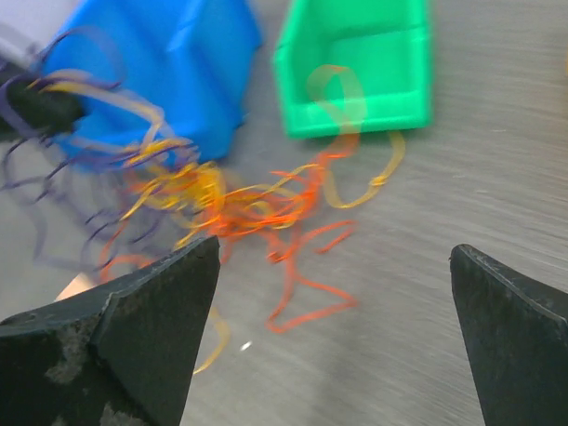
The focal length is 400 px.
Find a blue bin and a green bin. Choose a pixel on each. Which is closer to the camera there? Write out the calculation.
Blue bin: pixel (180, 26), depth ≈ 32.7 cm
Green bin: pixel (359, 25), depth ≈ 43.7 cm
Depths: 32.7 < 43.7
Closer to the camera: blue bin
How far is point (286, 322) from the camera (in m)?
0.282
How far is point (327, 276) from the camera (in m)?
0.295
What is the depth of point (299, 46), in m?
0.363
